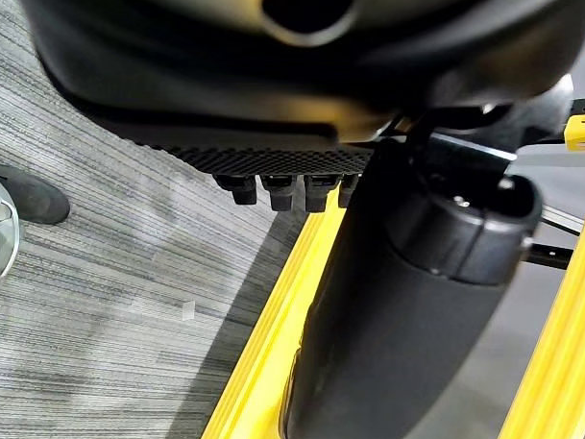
How far is point [565, 290] beyond point [328, 279] as seen from the camera? No need to be exact. Write numbers in words.
One hundred eighty-five millimetres
Compute the depth of point [18, 151] in camera coordinates. No need to be exact. Write numbers in words.
Four hundred forty-nine millimetres
At what distance from the camera does point [180, 140] appear? No need to be exact. Write numbers in words.
Sixty-four millimetres
So how far away from us is point [10, 327] in this picture? No need to be exact. Write numbers in words.
Four hundred seventy-six millimetres
Give me the range from the camera to point [246, 146]. No need to be exact. Write numbers in words.
Sixty-eight millimetres
How far does point [248, 268] lie from the point of view of this shot? No need to be exact. Write numbers in words.
Seven hundred eleven millimetres
